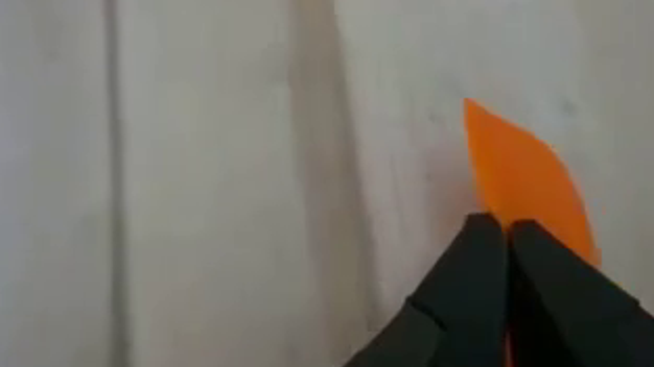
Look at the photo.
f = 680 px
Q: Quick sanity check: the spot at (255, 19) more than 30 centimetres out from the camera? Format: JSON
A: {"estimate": false}
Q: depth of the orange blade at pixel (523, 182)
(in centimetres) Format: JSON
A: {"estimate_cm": 12.0}
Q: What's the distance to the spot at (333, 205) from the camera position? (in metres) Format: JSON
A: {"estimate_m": 0.121}
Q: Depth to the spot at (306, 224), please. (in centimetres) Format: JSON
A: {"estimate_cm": 12.0}
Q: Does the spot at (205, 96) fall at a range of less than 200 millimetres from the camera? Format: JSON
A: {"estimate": true}
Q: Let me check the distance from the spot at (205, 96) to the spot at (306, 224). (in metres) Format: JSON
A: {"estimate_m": 0.029}
